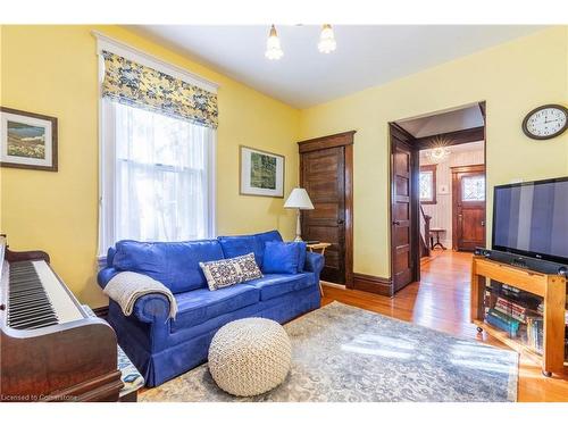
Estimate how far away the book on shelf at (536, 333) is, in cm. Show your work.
Edges: (535, 316), (535, 352)
True size: about 26.2 cm
Apparent size = 352 - 316 = 36 px
Focal length: about 260 px
Depth = focal length * true size / apparent size = 260 * 26.2 / 36 = 189.2 cm
